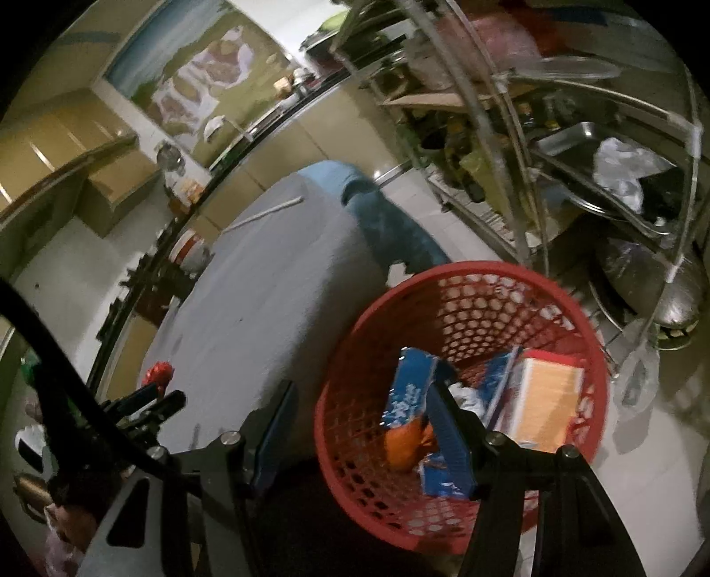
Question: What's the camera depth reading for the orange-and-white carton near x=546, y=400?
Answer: 145 mm, roughly.

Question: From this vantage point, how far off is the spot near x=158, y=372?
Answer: Roughly 410 mm.

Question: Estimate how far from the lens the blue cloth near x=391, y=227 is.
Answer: Its depth is about 355 mm.

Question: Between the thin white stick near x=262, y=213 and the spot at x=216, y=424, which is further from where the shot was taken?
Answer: The more distant is the thin white stick near x=262, y=213.

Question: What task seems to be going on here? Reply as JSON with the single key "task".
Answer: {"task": "putting items into or taking them out of a basket beside a table"}

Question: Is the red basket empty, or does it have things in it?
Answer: The red basket has several things in it.

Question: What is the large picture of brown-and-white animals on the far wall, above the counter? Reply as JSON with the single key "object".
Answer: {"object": "a mural or picture of cows"}

